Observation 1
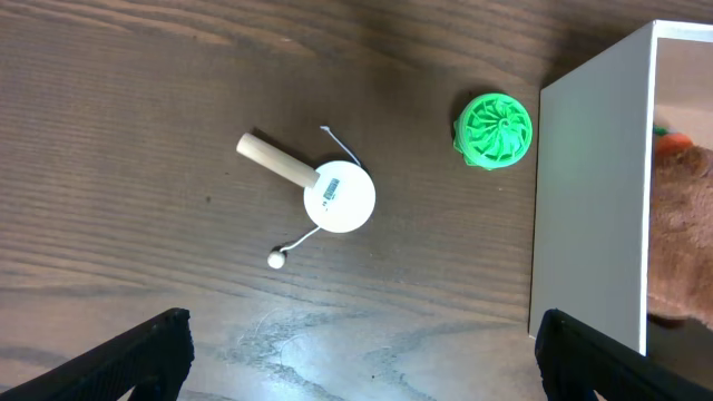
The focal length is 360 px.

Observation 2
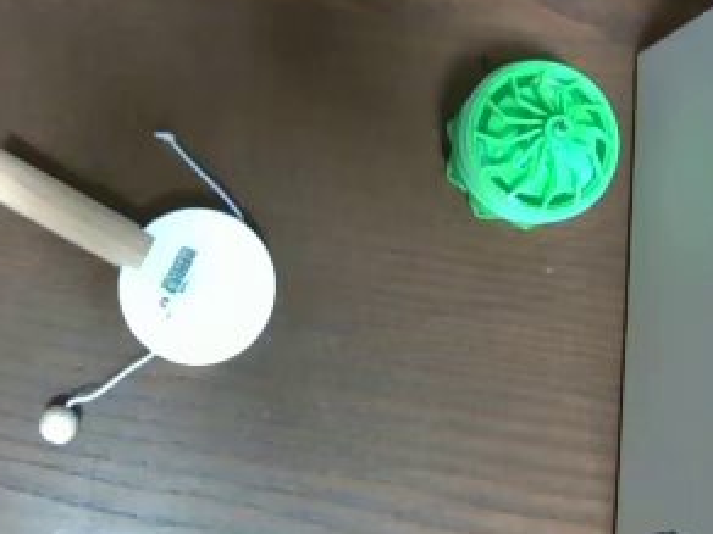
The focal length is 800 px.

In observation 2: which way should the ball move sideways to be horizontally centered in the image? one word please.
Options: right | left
right
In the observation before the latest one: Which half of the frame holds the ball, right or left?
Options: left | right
right
